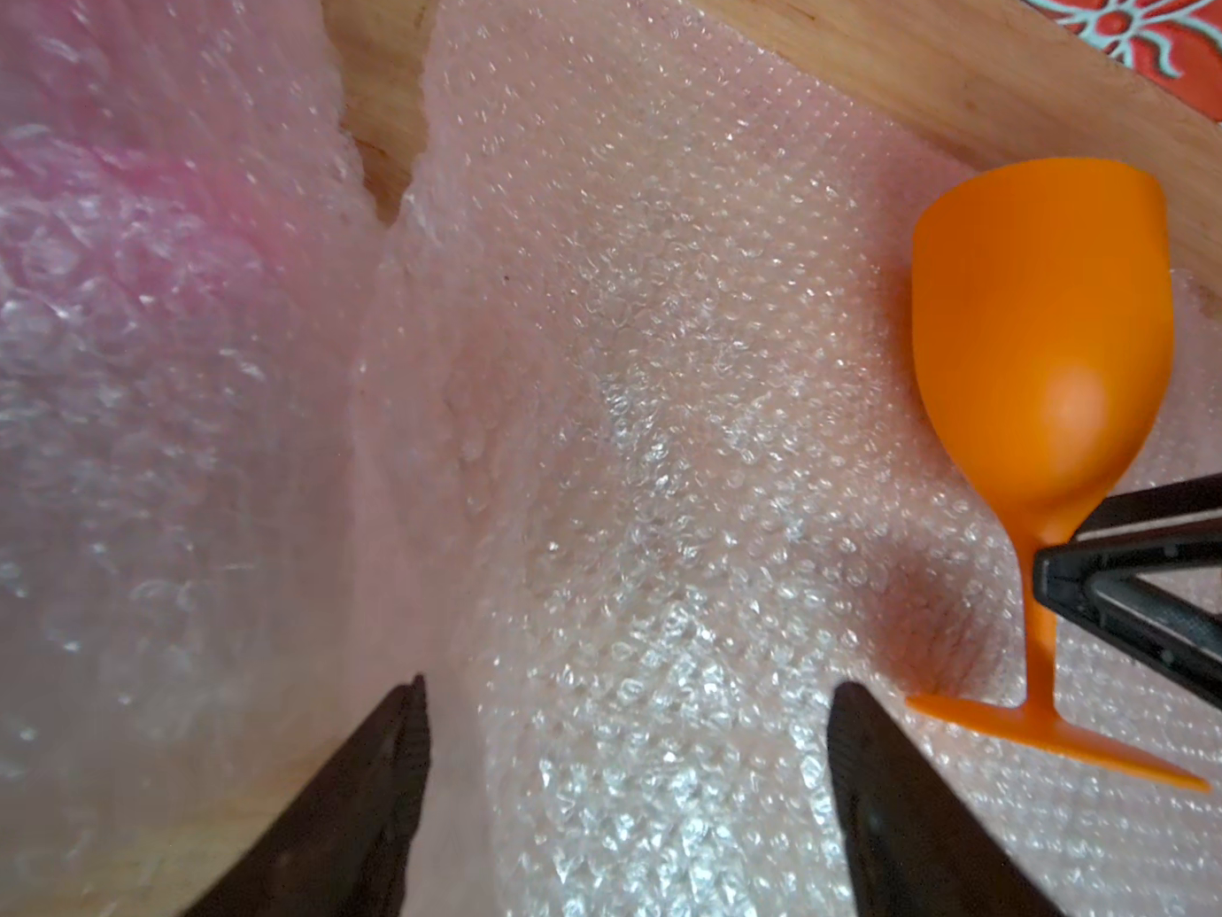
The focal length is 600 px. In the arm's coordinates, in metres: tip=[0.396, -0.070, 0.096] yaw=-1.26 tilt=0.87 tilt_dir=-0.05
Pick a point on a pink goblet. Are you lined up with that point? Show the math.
Pink goblet: at (121, 200)
Where the gripper would land, going straight down: (520, 664)
Gap right in the image ≈ -0.087 m
Gap up in the image ≈ 0.075 m
Image right, in the arm's axes = (cos(yaw), sin(yaw)) = (cos(-1.26), sin(-1.26)) = (0.306, -0.952)
Image up, in the arm's axes = (-sin(yaw), cos(yaw)) = (0.952, 0.306)
Move = gap right × image right + gap up × image up = -0.087 × (0.306, -0.952) + 0.075 × (0.952, 0.306) = (0.045, 0.106) m
Goal = tip + move = (0.396, -0.070) + (0.045, 0.106) = (0.441, 0.036) m
Distance to move = √(0.045² + 0.106²) = 0.115 m
Lined up (within 0.02 m)? 0.115 ≥ 0.02, so no
